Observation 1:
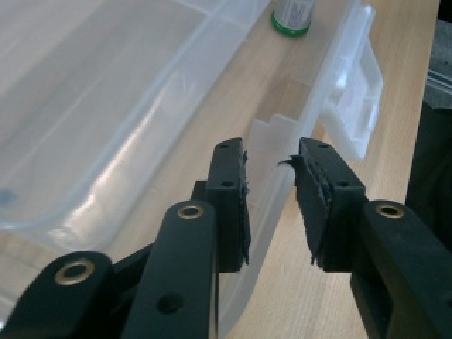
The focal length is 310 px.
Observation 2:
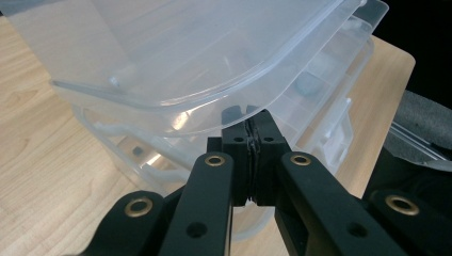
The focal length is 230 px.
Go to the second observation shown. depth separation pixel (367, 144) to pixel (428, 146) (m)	0.848
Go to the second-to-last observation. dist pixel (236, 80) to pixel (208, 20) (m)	0.075
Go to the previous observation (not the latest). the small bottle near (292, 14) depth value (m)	0.265
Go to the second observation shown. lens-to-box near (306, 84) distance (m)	0.379
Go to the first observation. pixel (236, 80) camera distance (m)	0.259
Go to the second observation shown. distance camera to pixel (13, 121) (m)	0.280
